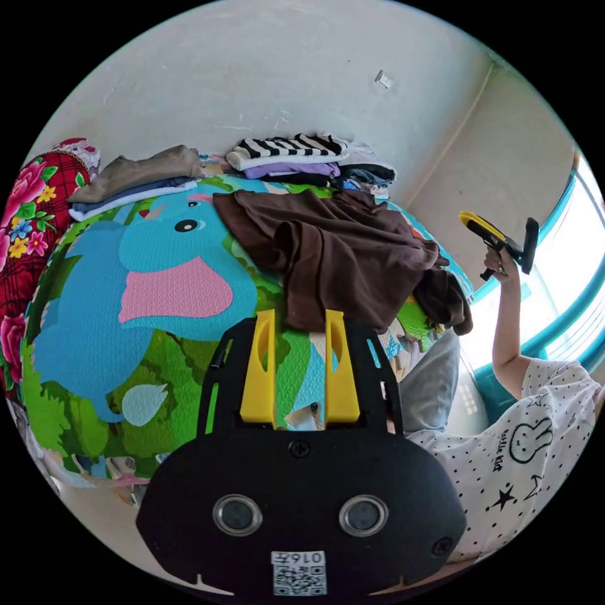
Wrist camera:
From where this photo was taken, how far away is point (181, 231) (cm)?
31.8 centimetres
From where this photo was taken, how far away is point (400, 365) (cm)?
30.8 centimetres
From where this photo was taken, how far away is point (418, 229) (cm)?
83.3 centimetres
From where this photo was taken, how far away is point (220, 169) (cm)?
57.6 centimetres
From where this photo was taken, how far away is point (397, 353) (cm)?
31.5 centimetres
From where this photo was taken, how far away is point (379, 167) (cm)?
72.8 centimetres
